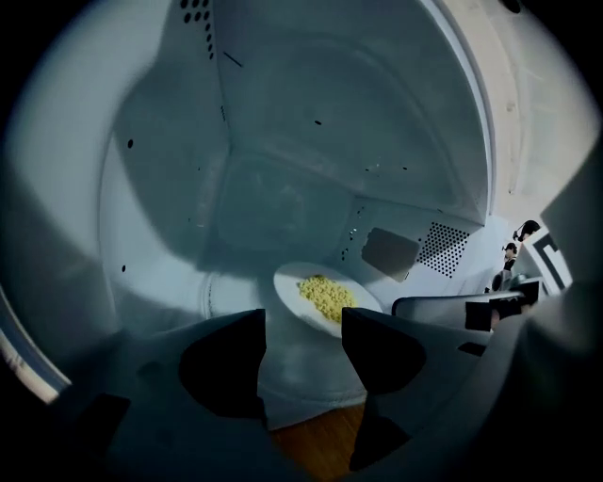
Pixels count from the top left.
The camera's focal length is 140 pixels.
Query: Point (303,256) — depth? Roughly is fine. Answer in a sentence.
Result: The distance between the lens and point (303,256) is 12 in.
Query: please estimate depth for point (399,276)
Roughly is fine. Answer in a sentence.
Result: Point (399,276) sits 8 in from the camera.
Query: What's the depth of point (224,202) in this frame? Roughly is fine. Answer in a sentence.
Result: From where the picture was taken, point (224,202) is about 8 in away.
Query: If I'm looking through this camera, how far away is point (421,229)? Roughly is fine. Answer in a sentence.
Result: Seen from the camera, point (421,229) lies at a depth of 7 in.
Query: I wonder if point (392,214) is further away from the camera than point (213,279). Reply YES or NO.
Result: YES
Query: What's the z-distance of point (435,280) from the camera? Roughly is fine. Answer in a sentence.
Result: Judging by eye, point (435,280) is 6 in from the camera.
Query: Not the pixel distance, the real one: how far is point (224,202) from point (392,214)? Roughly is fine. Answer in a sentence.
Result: Between point (224,202) and point (392,214), the distance is 11 in.
